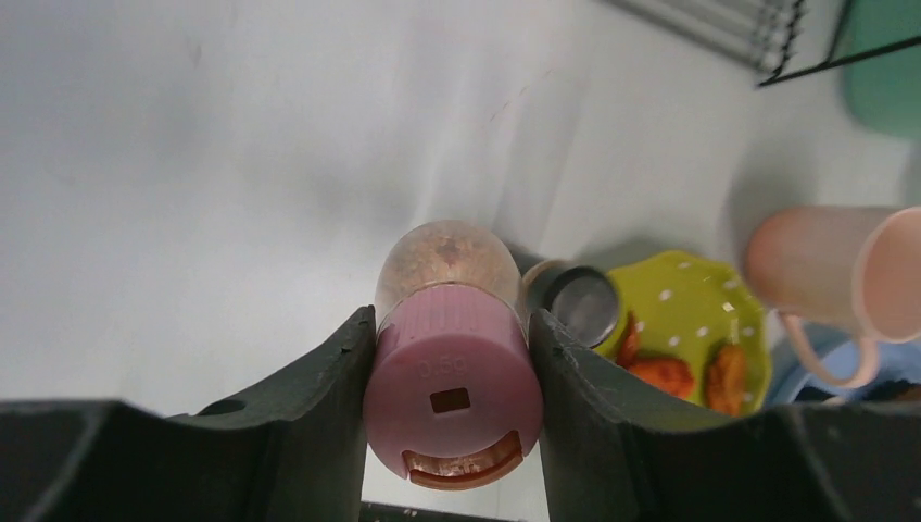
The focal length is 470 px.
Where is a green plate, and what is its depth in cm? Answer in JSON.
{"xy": [689, 299], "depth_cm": 34.6}
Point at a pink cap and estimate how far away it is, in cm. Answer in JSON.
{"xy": [452, 396], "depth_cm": 11.3}
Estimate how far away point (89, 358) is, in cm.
25.7
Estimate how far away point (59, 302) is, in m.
0.249
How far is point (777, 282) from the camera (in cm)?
33.8
